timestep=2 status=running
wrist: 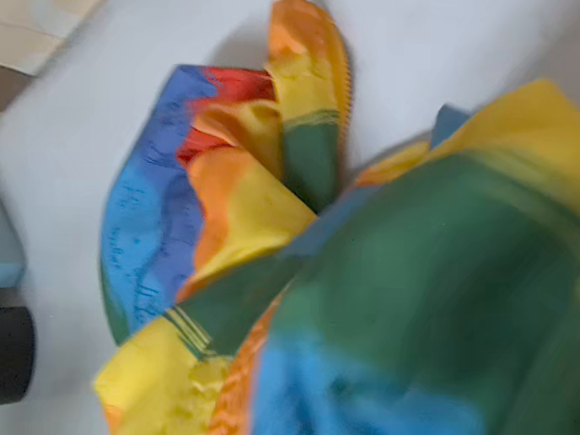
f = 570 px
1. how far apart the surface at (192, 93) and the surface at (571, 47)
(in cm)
About 24.7 cm.
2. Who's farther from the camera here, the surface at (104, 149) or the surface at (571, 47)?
The surface at (104, 149).
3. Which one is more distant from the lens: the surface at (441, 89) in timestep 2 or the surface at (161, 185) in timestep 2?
The surface at (161, 185) in timestep 2.
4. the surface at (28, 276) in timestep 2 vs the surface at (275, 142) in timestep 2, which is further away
The surface at (28, 276) in timestep 2.
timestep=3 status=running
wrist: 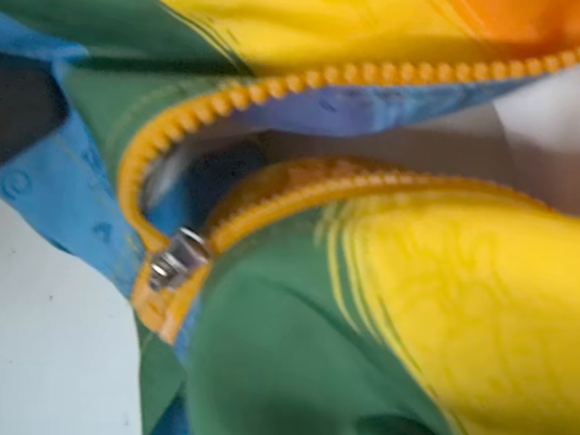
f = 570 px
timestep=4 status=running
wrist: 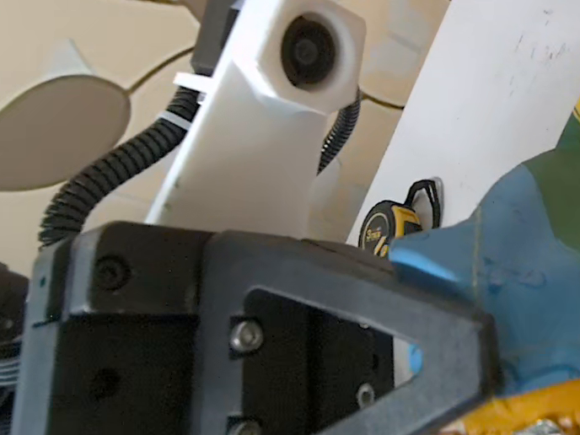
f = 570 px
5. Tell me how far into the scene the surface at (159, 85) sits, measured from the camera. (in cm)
About 61.3 cm.
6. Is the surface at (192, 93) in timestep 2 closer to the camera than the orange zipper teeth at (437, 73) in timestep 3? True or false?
False.
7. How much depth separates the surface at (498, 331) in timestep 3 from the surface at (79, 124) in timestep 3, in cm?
About 8.0 cm.
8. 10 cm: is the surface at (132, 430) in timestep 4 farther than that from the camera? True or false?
True.
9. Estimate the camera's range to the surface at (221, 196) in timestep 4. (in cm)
About 18.9 cm.
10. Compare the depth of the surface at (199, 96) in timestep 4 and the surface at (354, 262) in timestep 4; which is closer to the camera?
The surface at (354, 262) in timestep 4.
